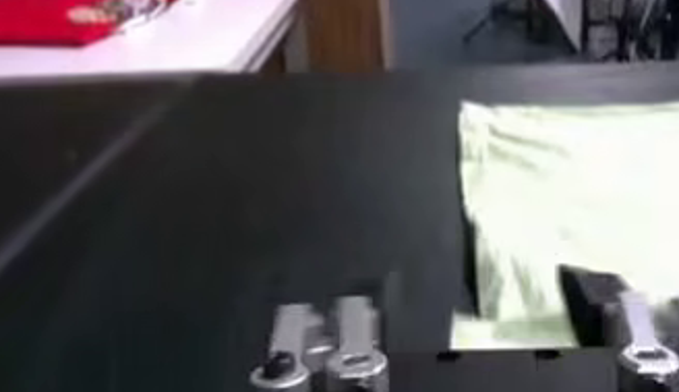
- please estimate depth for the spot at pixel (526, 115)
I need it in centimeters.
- I'd say 48.9 centimeters.
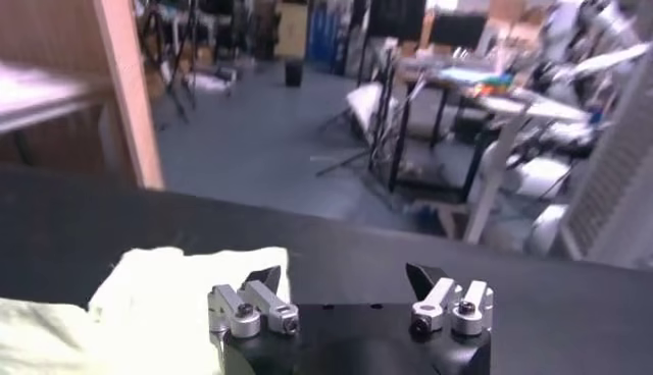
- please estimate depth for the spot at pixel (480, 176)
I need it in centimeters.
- I'd say 254.1 centimeters.
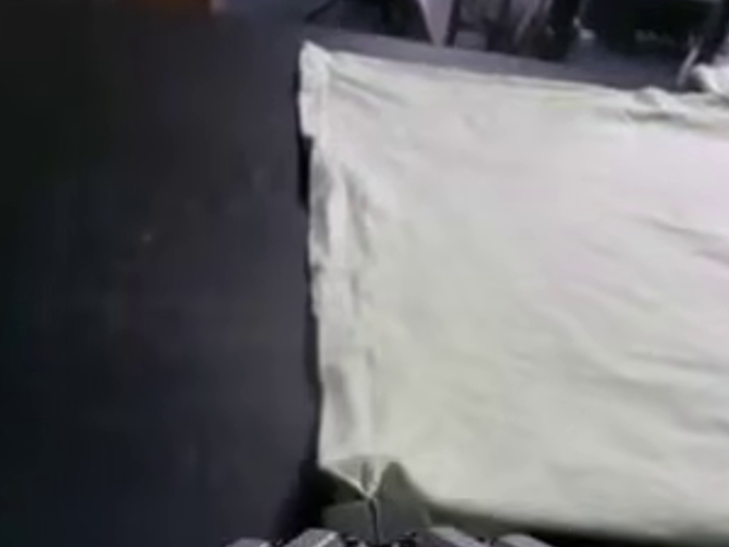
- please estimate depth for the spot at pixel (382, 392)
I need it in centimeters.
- I'd say 29.9 centimeters.
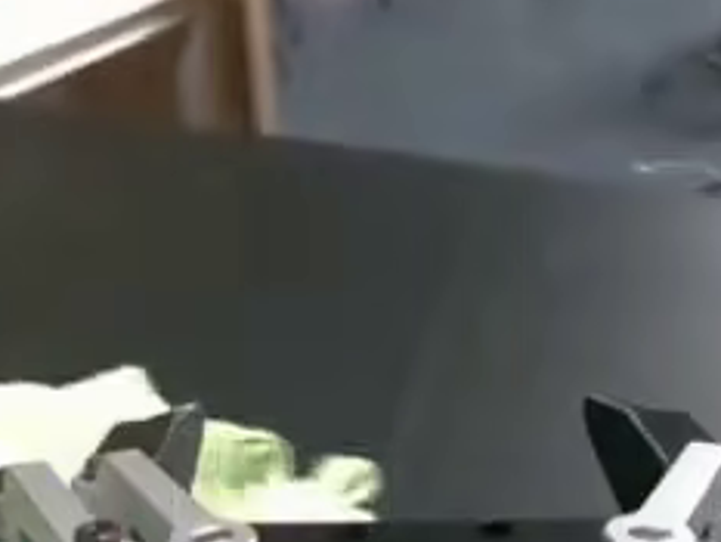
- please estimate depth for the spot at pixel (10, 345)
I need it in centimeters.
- I'd say 46.9 centimeters.
